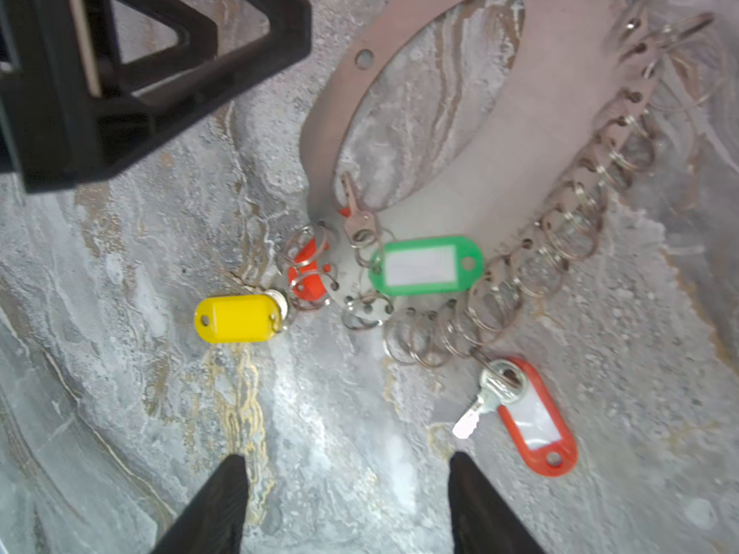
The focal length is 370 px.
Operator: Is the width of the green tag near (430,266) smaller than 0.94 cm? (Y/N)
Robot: N.
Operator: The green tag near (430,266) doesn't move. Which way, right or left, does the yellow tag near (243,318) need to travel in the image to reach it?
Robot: Right.
